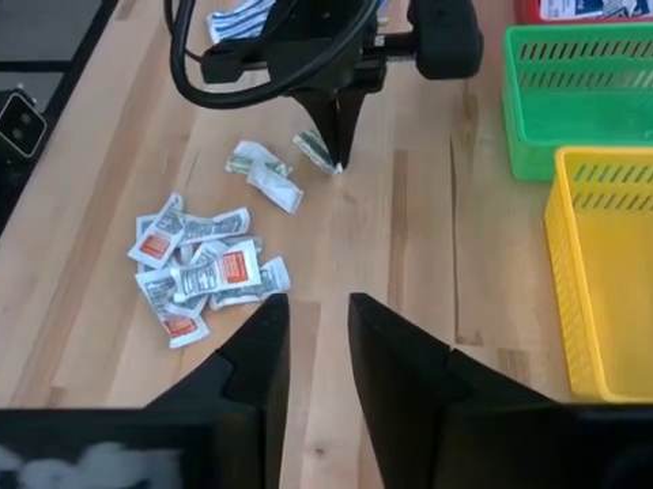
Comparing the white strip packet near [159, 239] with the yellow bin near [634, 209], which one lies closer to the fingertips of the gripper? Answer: the white strip packet
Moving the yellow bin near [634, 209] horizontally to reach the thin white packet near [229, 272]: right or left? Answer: left
